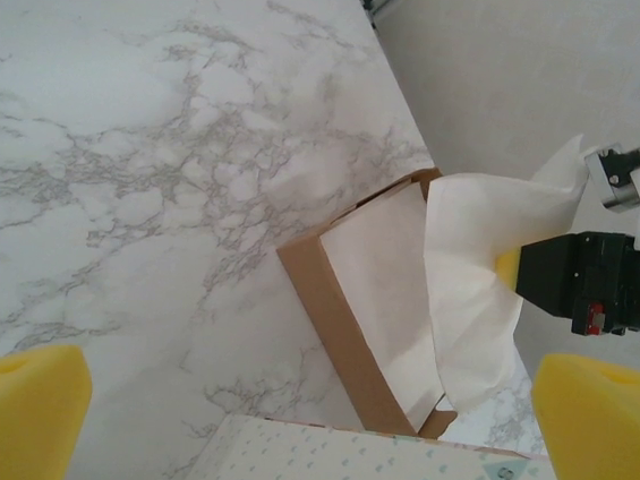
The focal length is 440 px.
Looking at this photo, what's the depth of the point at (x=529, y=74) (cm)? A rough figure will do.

About 55 centimeters.

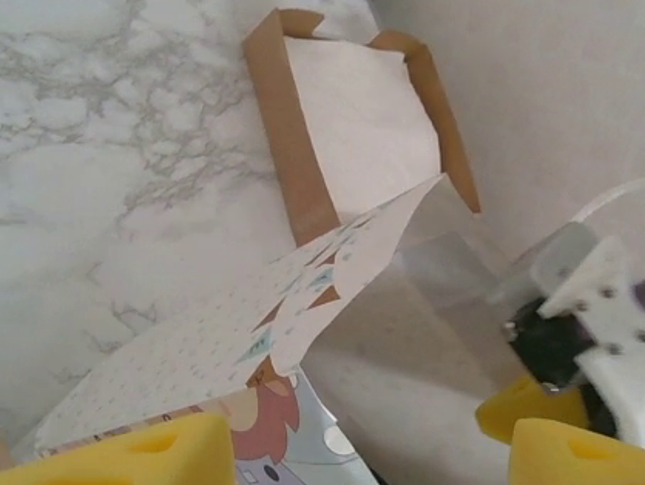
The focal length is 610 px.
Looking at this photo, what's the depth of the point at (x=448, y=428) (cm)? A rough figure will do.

About 30 centimeters.

